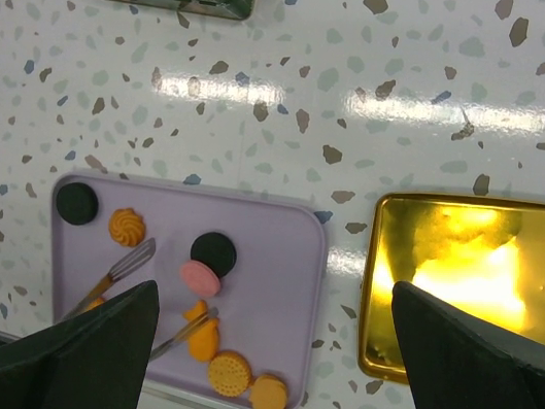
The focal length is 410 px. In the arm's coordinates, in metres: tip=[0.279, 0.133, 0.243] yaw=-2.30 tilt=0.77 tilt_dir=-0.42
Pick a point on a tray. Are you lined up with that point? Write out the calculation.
Tray: at (270, 246)
Where the gripper would land if lowered vertically: (348, 223)
Error right in the picture ≈ -0.074 m
Error up in the picture ≈ -0.024 m
Picture right, in the arm's axes = (cos(yaw), sin(yaw)) = (cos(-2.30), sin(-2.30)) = (-0.666, -0.746)
Picture up, in the arm's axes = (-sin(yaw), cos(yaw)) = (0.746, -0.666)
Move = error right × picture right + error up × picture up = -0.074 × (-0.666, -0.746) + (-0.024) × (0.746, -0.666) = (0.031, 0.071) m
Target = tip + move = (0.279, 0.133) + (0.031, 0.071) = (0.310, 0.204) m
Distance to move = √(0.031² + 0.071²) = 0.077 m
Lined up (within 0.02 m)? 0.077 ≥ 0.02, so no
